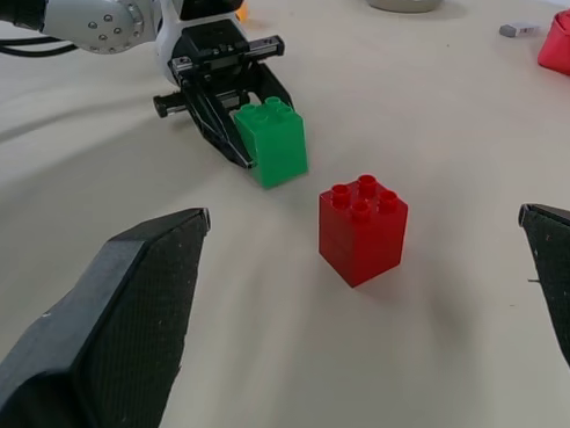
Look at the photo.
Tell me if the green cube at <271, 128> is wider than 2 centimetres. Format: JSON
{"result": true}

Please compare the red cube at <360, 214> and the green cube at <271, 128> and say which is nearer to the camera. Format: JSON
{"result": "red cube"}

